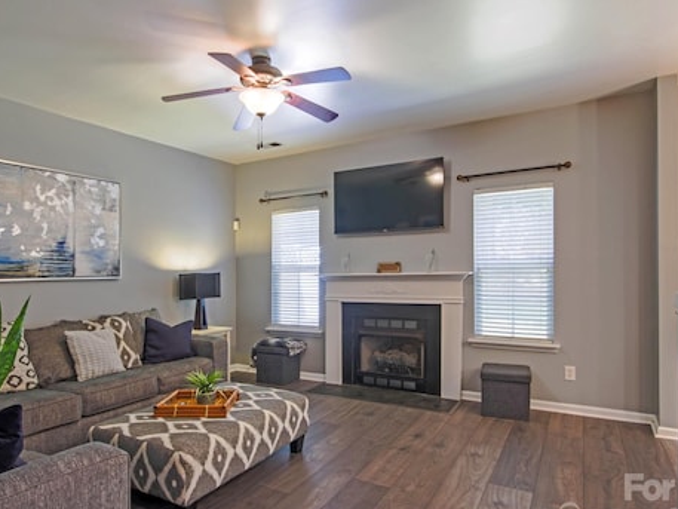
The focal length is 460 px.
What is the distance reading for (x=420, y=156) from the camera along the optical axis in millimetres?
4712

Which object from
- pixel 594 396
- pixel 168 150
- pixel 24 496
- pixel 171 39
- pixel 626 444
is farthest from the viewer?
pixel 168 150

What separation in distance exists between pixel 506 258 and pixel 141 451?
336 cm

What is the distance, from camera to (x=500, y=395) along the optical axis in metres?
3.89

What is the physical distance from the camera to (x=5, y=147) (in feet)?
11.2

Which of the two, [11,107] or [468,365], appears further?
[468,365]

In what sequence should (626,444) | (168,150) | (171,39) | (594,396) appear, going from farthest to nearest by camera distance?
(168,150), (594,396), (626,444), (171,39)

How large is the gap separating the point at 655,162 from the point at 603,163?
34 cm

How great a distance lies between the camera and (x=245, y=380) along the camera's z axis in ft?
16.9

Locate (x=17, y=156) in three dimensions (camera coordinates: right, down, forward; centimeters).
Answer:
(-258, -79, 348)

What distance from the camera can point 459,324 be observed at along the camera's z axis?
441cm

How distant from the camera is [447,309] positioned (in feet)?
14.6

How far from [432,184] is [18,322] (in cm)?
407

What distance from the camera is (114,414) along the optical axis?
10.7ft

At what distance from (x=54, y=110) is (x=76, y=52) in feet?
4.14

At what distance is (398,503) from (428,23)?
257 cm

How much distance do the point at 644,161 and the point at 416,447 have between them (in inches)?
111

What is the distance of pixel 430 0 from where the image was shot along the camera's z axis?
7.66 feet

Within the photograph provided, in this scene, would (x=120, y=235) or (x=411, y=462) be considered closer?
(x=411, y=462)

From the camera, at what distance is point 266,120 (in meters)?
4.15

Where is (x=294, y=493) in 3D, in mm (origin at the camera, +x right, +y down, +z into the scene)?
(-251, 1303, 2541)

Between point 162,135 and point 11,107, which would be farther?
point 162,135

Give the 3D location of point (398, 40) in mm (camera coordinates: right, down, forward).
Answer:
(343, -1265, 2737)
